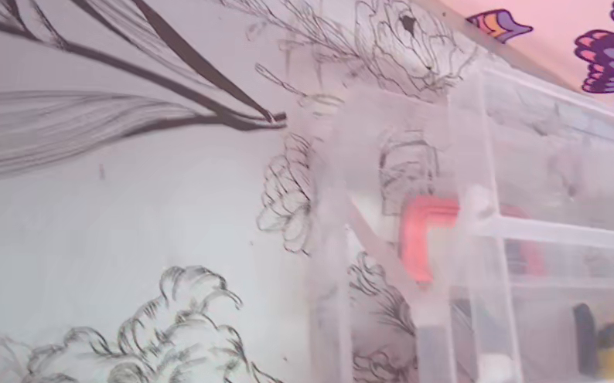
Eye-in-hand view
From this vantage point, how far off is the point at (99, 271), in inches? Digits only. 9.6
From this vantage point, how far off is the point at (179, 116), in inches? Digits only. 11.0
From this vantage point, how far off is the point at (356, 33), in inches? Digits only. 13.6
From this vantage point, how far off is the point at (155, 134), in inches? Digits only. 10.6
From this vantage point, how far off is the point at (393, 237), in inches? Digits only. 12.4
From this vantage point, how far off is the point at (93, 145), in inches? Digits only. 10.1
